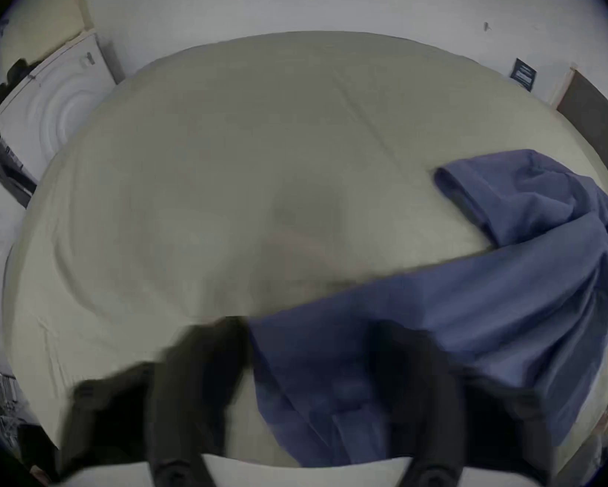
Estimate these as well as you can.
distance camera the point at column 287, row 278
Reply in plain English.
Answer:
From the viewpoint of this photo, the point at column 287, row 278 is 0.119m away.
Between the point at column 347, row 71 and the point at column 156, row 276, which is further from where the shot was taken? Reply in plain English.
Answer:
Comparing how far the point at column 156, row 276 and the point at column 347, row 71 are from the camera, the farther is the point at column 347, row 71.
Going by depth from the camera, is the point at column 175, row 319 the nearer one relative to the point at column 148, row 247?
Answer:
Yes.
